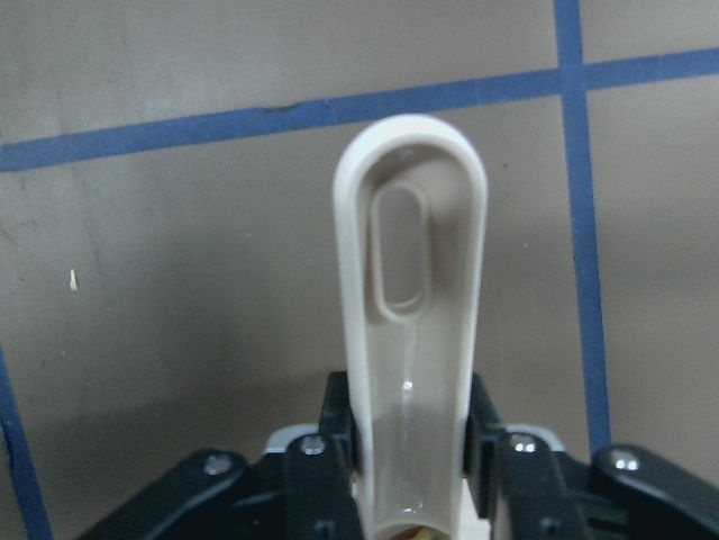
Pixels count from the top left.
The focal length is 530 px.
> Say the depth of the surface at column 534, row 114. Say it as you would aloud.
One hundred ninety-nine millimetres
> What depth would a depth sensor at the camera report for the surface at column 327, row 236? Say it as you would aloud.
Two hundred two millimetres
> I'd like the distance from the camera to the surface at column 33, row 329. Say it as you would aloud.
Two hundred one millimetres
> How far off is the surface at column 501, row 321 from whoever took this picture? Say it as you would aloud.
Two hundred ten millimetres
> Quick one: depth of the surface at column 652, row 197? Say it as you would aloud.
Two hundred six millimetres
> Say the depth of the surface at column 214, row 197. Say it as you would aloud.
One hundred ninety-eight millimetres
